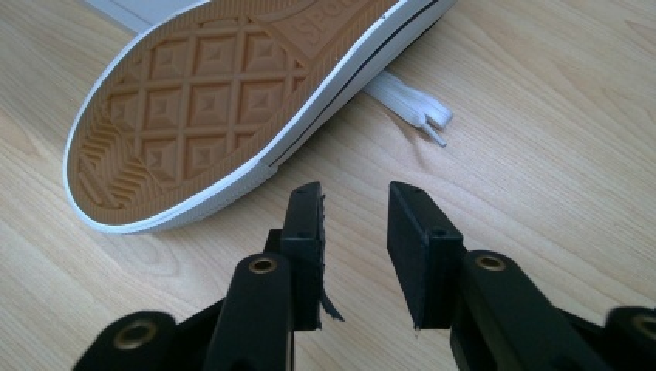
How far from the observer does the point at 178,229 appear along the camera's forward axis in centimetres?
18.7

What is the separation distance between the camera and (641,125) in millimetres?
197

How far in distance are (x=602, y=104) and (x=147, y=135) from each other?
254 mm

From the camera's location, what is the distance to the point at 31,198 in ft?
0.64

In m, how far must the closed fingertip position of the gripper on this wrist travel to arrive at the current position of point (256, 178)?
0.06

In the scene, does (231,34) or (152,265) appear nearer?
(231,34)

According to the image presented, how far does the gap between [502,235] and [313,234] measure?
0.472ft

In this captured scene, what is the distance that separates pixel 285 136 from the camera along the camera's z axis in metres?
0.14

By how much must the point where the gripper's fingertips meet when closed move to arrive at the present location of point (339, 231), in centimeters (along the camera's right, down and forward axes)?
(-0.2, 1.9, 7.3)

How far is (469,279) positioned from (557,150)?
0.17m

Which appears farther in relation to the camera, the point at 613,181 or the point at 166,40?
the point at 613,181

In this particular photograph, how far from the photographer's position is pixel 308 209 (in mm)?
92

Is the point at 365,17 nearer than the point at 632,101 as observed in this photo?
Yes

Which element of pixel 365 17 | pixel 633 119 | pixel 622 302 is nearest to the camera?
pixel 365 17

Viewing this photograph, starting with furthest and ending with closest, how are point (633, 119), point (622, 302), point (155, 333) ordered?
point (633, 119) → point (622, 302) → point (155, 333)

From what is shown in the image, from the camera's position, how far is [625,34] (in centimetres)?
21.4

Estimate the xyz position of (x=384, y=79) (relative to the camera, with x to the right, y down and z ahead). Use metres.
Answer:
(0.034, -0.063, 0.201)

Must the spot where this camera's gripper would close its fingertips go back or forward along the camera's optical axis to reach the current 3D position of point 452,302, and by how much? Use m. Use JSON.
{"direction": "back", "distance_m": 0.034}

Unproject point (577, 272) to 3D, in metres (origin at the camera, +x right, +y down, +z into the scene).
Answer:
(0.133, 0.046, 0.177)

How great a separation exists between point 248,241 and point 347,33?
4.59 inches

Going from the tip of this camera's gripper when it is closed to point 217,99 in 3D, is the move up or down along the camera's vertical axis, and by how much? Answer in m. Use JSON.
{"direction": "up", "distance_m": 0.044}

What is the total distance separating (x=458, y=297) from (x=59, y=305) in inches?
8.03

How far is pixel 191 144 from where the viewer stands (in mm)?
147

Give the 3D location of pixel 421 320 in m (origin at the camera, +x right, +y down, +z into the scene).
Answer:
(0.023, 0.033, 0.080)

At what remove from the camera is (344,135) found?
0.20 m

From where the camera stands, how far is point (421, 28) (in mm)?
163

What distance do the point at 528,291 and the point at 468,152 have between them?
14.6cm
